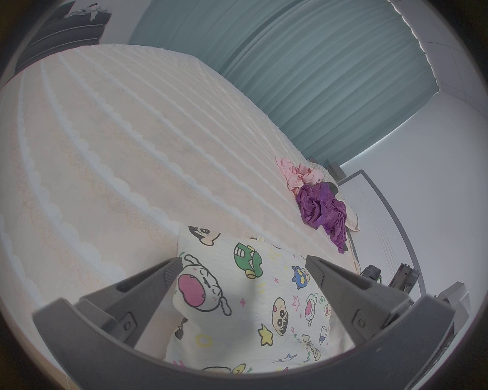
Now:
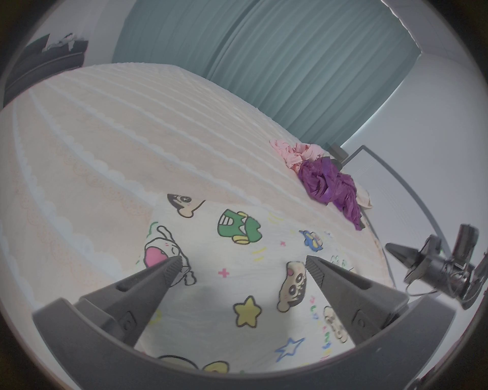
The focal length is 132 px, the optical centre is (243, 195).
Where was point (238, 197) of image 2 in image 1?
[245, 224]
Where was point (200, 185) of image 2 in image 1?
[215, 213]
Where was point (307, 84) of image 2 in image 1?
[321, 100]
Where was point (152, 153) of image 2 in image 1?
[172, 175]
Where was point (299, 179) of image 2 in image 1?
[296, 203]
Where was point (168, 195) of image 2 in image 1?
[189, 227]
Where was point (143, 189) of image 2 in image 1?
[167, 217]
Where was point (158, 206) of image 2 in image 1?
[181, 235]
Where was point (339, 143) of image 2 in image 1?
[339, 162]
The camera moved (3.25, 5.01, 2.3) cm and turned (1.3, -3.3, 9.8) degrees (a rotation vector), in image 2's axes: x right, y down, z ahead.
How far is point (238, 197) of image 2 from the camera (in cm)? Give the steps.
Match in image 1: (245, 224)
Lens distortion: small
Corrected for the turn = (245, 224) rotated by (-1.3, 3.3, -9.8) degrees = (258, 226)
Disparity in y = 226 - 197 = 29 px
Pixels from centre = 226 - 195 = 31 px
Depth = (focal length * move down - pixels from centre * move ahead) / disparity = (132 * 5.01 - 31 * 2.3) / 29 = (661.32 - 71.3) / 29 = 590.02 / 29 = 20.3 cm
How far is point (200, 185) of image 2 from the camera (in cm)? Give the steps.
Match in image 1: (215, 213)
Lens distortion: small
Corrected for the turn = (215, 213) rotated by (-1.3, 3.3, -9.8) degrees = (226, 220)
Disparity in y = 220 - 185 = 35 px
Pixels from centre = 220 - 195 = 25 px
Depth = (focal length * move down - pixels from centre * move ahead) / disparity = (132 * 5.01 - 25 * 2.3) / 35 = (661.32 - 57.5) / 35 = 603.82 / 35 = 17.3 cm
